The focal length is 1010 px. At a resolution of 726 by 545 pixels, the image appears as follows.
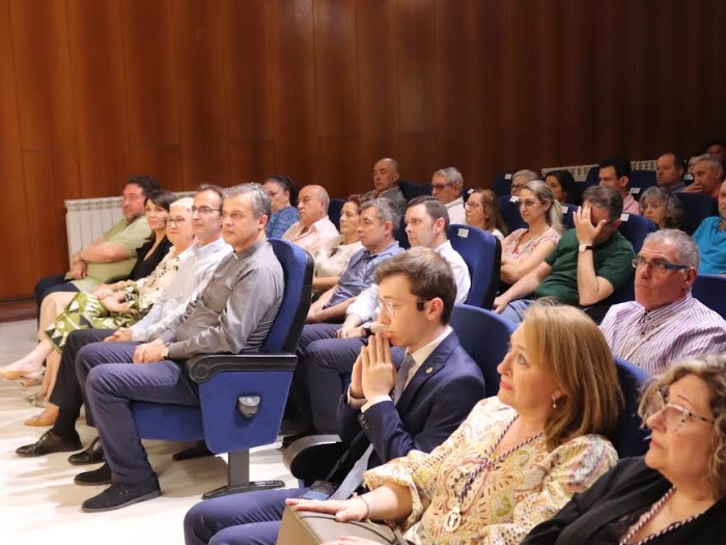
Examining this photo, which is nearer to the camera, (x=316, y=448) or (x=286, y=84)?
(x=316, y=448)

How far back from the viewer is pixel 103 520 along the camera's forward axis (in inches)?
143

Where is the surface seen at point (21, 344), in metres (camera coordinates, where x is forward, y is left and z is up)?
(6.26, 2.07, -0.44)

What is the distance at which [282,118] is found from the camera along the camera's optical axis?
25.4 feet

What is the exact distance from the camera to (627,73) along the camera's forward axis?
912 centimetres

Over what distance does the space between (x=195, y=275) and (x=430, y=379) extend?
1.94 meters

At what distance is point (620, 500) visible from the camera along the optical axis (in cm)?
174

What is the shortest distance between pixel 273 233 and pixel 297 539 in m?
4.23

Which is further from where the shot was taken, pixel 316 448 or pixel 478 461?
pixel 316 448

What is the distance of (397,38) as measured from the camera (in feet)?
26.5

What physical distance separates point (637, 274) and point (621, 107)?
6.56 metres

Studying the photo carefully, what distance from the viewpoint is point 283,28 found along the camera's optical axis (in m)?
7.64

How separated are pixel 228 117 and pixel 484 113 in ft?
7.42

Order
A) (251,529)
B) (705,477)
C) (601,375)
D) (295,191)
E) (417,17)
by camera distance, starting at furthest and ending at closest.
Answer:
(417,17) → (295,191) → (251,529) → (601,375) → (705,477)

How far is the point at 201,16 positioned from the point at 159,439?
14.2 ft

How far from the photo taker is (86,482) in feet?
13.0

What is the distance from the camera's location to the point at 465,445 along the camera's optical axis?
2169 millimetres

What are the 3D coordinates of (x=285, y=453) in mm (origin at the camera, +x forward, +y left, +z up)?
(2753, 209, -489)

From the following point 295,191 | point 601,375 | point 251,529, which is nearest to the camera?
point 601,375

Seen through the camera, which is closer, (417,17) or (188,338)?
(188,338)

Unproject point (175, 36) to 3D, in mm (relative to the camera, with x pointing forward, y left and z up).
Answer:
(7301, 1335, 1683)

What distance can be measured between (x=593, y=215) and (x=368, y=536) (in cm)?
244

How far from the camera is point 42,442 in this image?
4.31 meters
